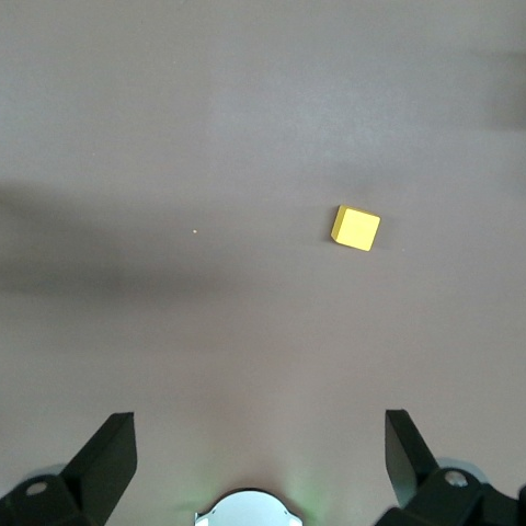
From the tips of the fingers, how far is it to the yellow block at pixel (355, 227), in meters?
Something like 0.441 meters.
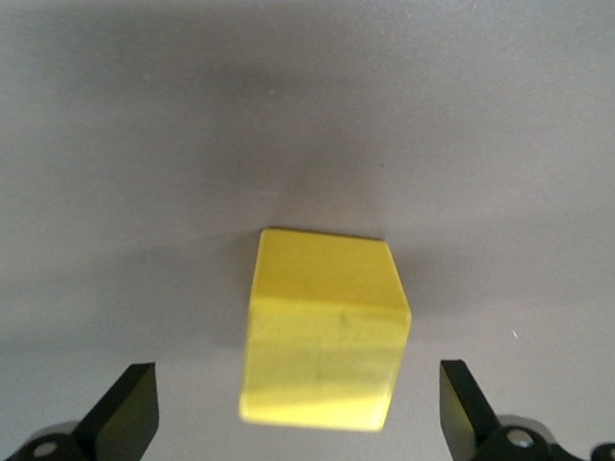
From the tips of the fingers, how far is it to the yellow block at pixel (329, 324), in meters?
Something like 0.035 meters.
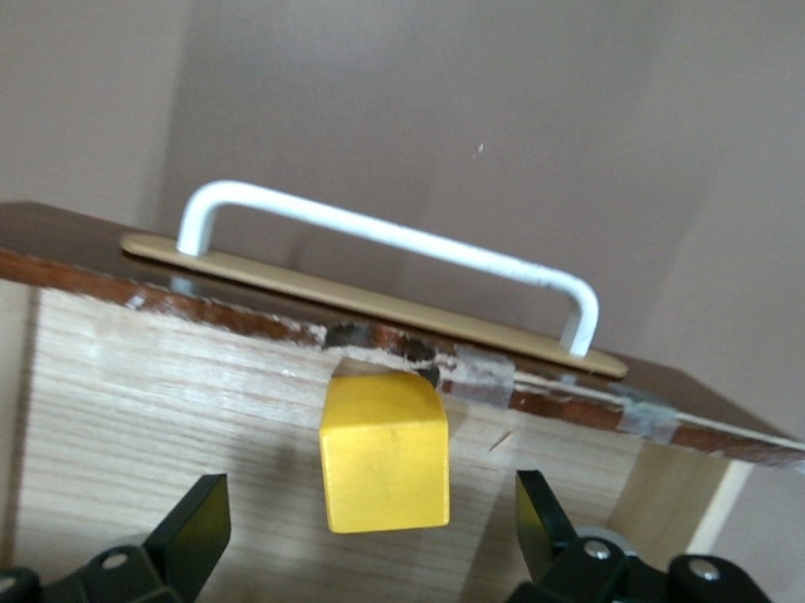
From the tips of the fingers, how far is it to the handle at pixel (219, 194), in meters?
Something like 0.115 meters.
